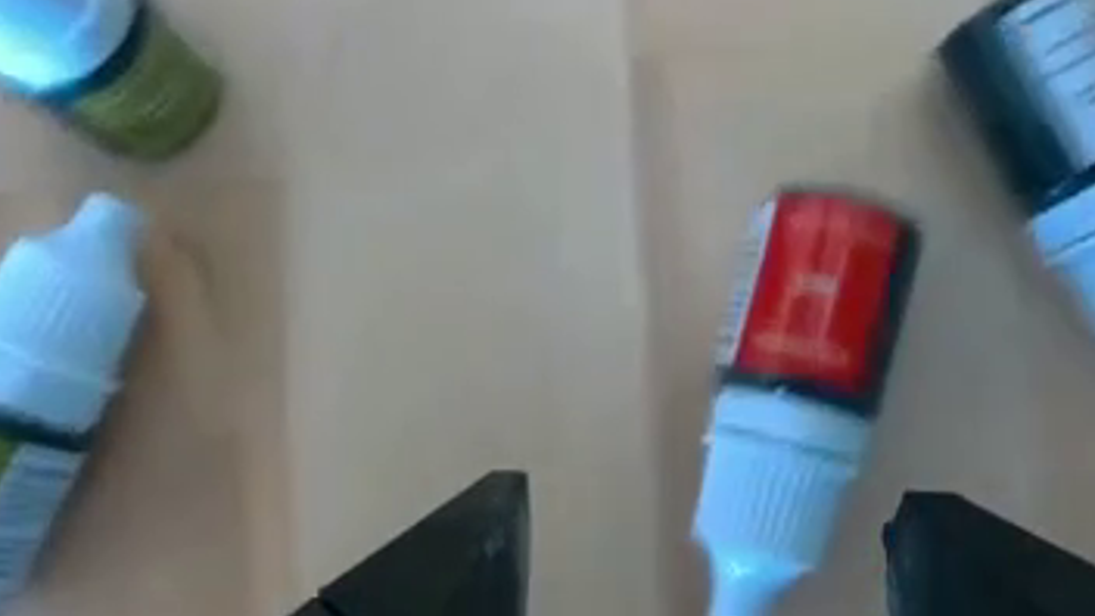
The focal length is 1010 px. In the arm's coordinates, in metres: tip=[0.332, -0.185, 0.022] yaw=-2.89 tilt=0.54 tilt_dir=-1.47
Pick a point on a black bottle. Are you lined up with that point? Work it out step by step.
Black bottle: pixel (1077, 119)
Going straight down, the gripper lands at: (712, 521)
Offset right in the picture ≈ 0.042 m
Offset up in the picture ≈ 0.045 m
Picture right, in the arm's axes = (cos(yaw), sin(yaw)) = (cos(-2.89), sin(-2.89)) = (-0.969, -0.249)
Picture up, in the arm's axes = (-sin(yaw), cos(yaw)) = (0.249, -0.969)
Move = offset right × picture right + offset up × picture up = 0.042 × (-0.969, -0.249) + 0.045 × (0.249, -0.969) = (-0.029, -0.054) m
Goal = tip + move = (0.332, -0.185) + (-0.029, -0.054) = (0.303, -0.239) m
Length of the move = √((-0.029)² + (-0.054)²) = 0.061 m
Lined up (within 0.02 m)? 0.061 ≥ 0.02, so no
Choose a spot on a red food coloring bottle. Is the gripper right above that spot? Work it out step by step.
Red food coloring bottle: pixel (797, 337)
Going straight down, the gripper lands at: (712, 521)
Offset right in the picture ≈ 0.009 m
Offset up in the picture ≈ 0.020 m
Picture right, in the arm's axes = (cos(yaw), sin(yaw)) = (cos(-2.89), sin(-2.89)) = (-0.969, -0.249)
Picture up, in the arm's axes = (-sin(yaw), cos(yaw)) = (0.249, -0.969)
Move = offset right × picture right + offset up × picture up = 0.009 × (-0.969, -0.249) + 0.020 × (0.249, -0.969) = (-0.004, -0.022) m
Goal = tip + move = (0.332, -0.185) + (-0.004, -0.022) = (0.328, -0.207) m
Length of the move = √((-0.004)² + (-0.022)²) = 0.022 m
Lined up (within 0.02 m)? 0.022 ≥ 0.02, so no
